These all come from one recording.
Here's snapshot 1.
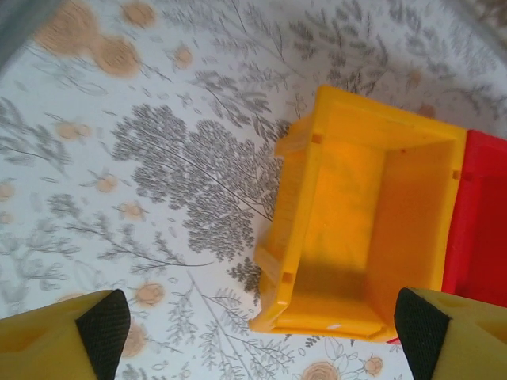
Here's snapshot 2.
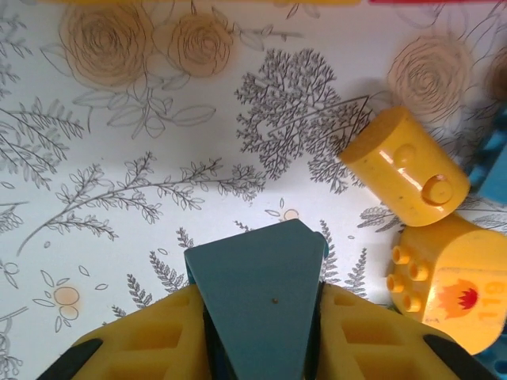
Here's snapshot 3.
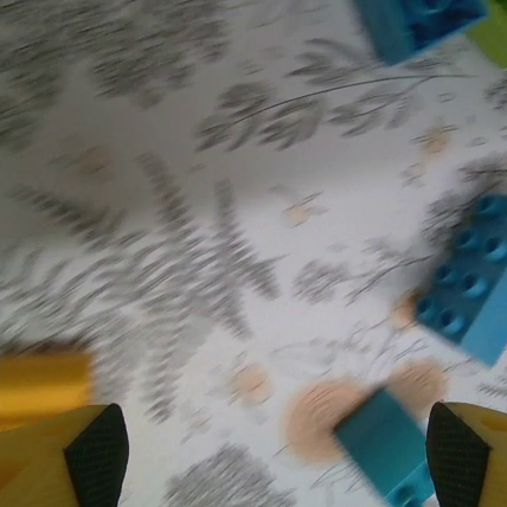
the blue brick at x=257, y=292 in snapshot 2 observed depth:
8 centimetres
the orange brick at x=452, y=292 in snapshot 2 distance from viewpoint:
13 centimetres
